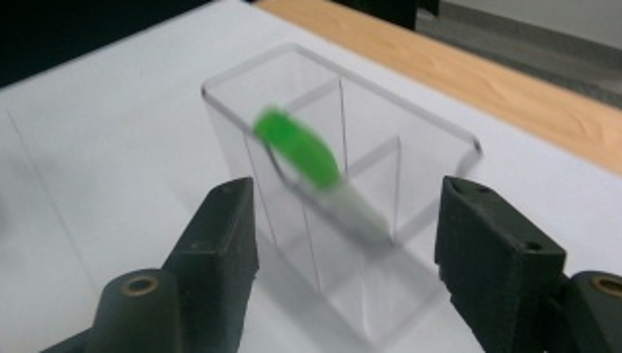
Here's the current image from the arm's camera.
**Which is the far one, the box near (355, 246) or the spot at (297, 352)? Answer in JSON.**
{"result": "spot at (297, 352)"}

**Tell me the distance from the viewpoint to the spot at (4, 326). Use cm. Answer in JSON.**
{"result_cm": 24.7}

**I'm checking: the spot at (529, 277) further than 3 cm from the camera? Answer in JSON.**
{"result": true}

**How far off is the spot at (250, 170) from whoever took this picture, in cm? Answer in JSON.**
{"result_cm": 22.0}

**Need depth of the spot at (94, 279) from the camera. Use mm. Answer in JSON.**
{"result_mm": 270}

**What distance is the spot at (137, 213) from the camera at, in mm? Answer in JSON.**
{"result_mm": 313}

